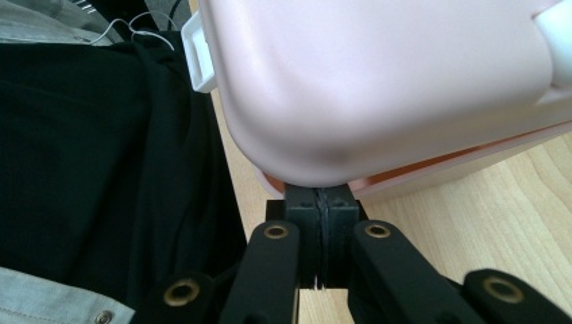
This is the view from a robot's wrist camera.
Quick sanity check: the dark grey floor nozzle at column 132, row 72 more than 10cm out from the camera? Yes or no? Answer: Can't see any dark grey floor nozzle.
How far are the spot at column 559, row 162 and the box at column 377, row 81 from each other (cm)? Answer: About 23.0cm.
